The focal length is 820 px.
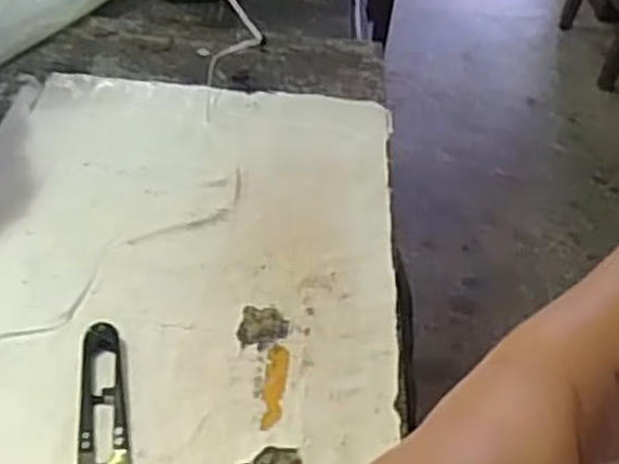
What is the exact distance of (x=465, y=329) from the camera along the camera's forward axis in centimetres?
146.2

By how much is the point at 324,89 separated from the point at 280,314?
0.22 m

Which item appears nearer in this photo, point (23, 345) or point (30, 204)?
point (23, 345)

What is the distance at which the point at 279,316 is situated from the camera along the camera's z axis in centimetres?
42.8

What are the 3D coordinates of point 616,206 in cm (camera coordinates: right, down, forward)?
(62.4, -5.4, 176.3)

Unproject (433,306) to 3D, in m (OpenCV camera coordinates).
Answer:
(0.216, 0.131, 1.490)

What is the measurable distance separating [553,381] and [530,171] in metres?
1.69

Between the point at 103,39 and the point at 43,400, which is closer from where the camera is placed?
the point at 43,400

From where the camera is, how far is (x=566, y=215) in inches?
68.26

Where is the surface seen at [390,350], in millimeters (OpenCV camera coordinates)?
(40, 59, 419)

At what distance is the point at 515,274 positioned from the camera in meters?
1.58

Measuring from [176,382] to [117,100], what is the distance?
0.24 metres

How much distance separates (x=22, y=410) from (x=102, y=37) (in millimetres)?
351

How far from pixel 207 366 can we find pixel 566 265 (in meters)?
1.32

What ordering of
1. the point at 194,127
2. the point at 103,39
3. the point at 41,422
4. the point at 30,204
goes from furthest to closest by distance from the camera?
1. the point at 103,39
2. the point at 194,127
3. the point at 30,204
4. the point at 41,422

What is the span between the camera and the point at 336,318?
432 millimetres

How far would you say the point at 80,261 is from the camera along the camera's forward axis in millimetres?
443

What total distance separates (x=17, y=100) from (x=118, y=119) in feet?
0.25

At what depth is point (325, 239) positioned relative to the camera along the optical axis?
0.48m

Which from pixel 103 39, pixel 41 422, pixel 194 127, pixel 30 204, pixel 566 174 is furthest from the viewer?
pixel 566 174

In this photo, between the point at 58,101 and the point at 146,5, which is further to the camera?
the point at 146,5

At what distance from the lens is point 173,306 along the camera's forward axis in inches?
16.72

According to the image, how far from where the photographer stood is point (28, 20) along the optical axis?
2.071 feet
